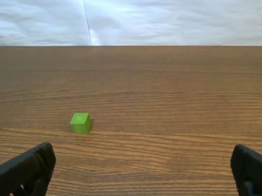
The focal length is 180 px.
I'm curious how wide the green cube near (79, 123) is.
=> 35 millimeters
